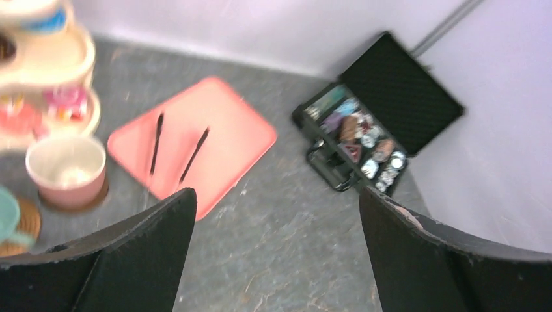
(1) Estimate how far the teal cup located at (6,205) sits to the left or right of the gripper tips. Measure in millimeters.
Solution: left: 335 mm
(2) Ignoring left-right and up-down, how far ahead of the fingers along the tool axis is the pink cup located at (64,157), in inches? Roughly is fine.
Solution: 7 in
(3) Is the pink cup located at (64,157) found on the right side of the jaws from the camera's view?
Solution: no
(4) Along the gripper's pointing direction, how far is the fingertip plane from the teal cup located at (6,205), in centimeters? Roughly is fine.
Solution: 9 cm
